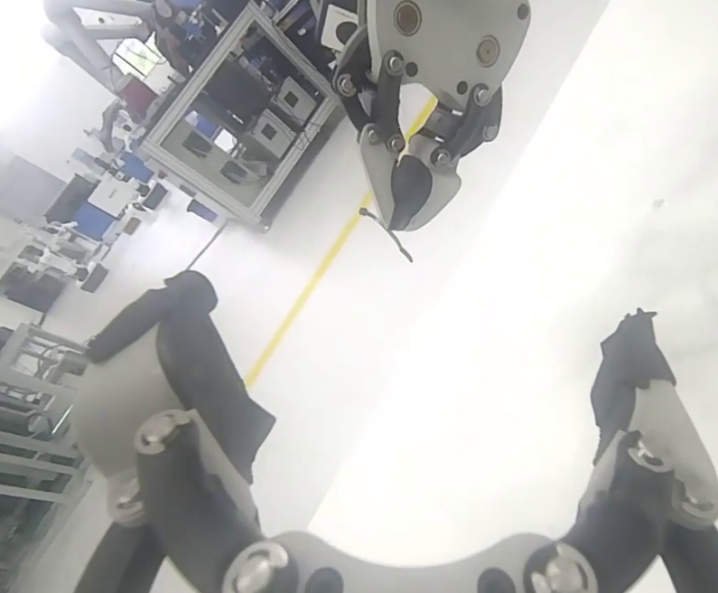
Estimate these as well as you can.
What's the range from the camera to the spot at pixel 18,65? (in feet) No need to be exact. Answer in a sentence.
=> In camera coordinates, the spot at pixel 18,65 has a depth of 18 feet.
depth from camera for the spot at pixel 24,124
(in feet) No need to be exact. Answer in a sentence.
=> The depth at the spot at pixel 24,124 is 18 feet.
Is it the case that the spot at pixel 344,261 is closer to the camera than the spot at pixel 228,495? (Y/N)
=> N
Along the viewing direction, how far away is the spot at pixel 472,437? (in feet) No need to be exact. Answer in a sentence.
=> The spot at pixel 472,437 lies at roughly 1 foot from the camera.
What distance separates the spot at pixel 458,521 from the spot at pixel 18,65? (in feet) No need to be exact. Answer in a sentence.
=> The distance of the spot at pixel 458,521 from the spot at pixel 18,65 is about 23 feet.
How long would a straight line from the spot at pixel 24,124 to the spot at pixel 472,437 be? (in feet) No need to be exact. Answer in a sentence.
=> The real-world distance between the spot at pixel 24,124 and the spot at pixel 472,437 is approximately 22 feet.
What's the distance from my viewpoint to the spot at pixel 301,317? (in feet) No need to be exact. Answer in a sentence.
=> From the lens, the spot at pixel 301,317 is about 7 feet away.
How far from the camera would you say the spot at pixel 458,521 is? (in feet) No need to be exact. Answer in a sentence.
=> The distance between the lens and the spot at pixel 458,521 is 1 foot.
